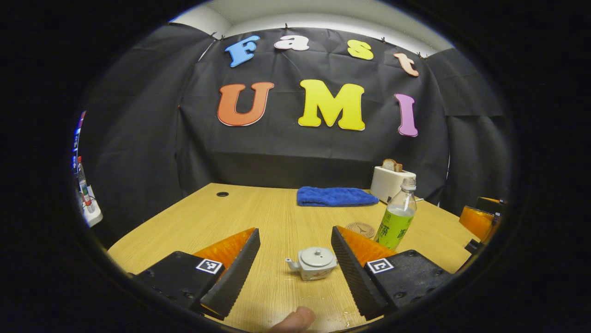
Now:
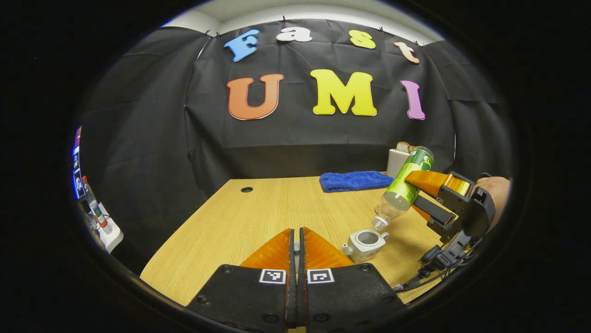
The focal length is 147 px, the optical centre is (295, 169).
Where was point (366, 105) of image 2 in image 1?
[354, 118]
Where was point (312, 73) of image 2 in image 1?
[302, 83]
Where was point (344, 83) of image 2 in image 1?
[334, 95]
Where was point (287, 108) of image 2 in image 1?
[273, 118]
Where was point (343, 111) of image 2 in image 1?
[329, 124]
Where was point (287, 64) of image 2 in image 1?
[280, 73]
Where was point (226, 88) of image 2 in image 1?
[218, 93]
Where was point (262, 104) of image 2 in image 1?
[249, 112]
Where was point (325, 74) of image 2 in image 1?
[315, 84]
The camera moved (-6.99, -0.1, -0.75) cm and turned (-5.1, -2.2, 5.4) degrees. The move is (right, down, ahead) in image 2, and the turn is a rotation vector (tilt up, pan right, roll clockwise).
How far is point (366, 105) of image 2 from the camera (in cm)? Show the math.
Same point in image 1: (354, 118)
Lens distortion: too large to triangulate
Depth by eye: about 60.8 cm
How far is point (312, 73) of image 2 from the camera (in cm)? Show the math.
Same point in image 1: (302, 83)
Lens distortion: too large to triangulate
Depth by eye: about 58.9 cm
